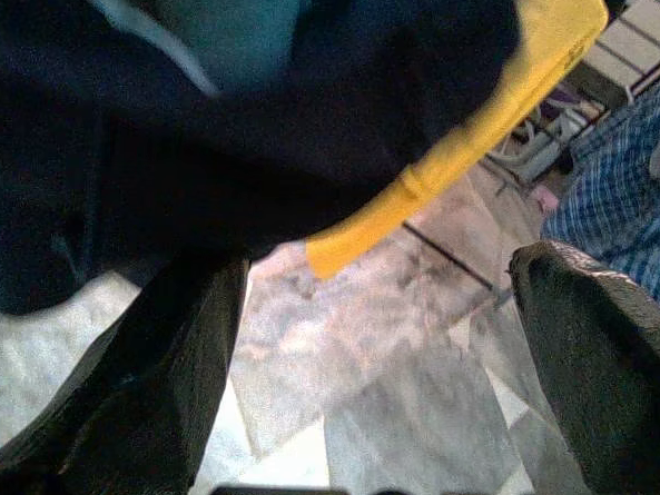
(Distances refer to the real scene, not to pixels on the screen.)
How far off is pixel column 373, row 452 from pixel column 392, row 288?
Roughly 382mm in a straight line.
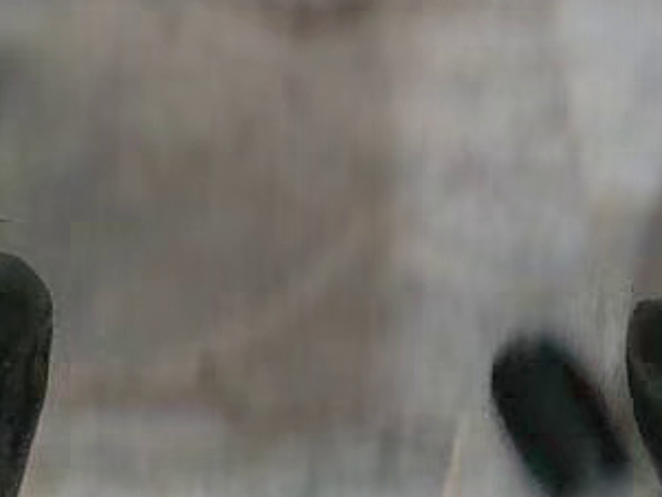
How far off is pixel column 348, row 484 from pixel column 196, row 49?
Roughly 329mm in a straight line.
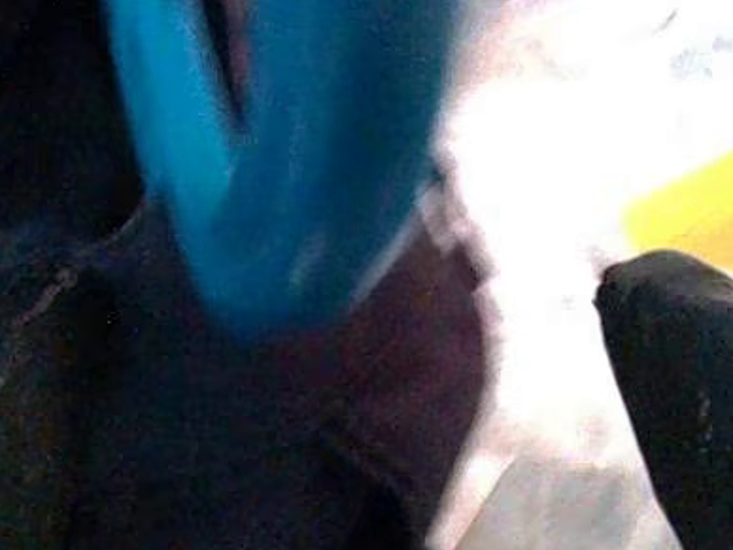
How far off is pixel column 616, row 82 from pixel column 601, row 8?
Roughly 105mm in a straight line.
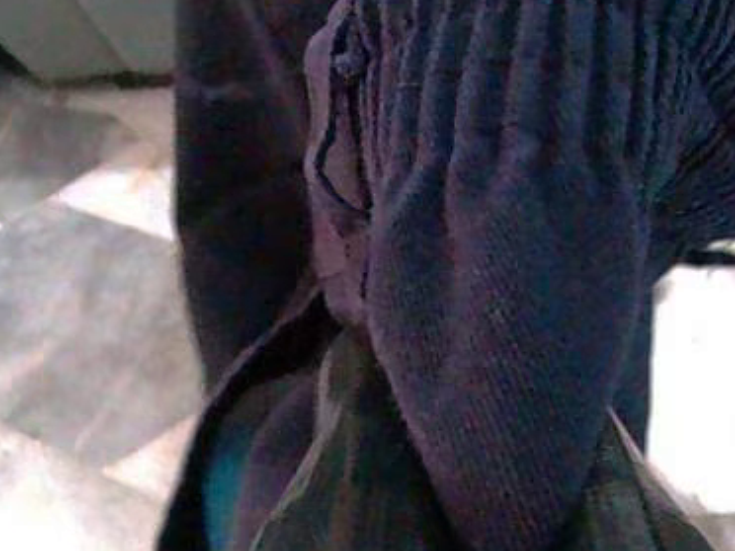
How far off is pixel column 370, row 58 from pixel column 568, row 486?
Roughly 51mm in a straight line.
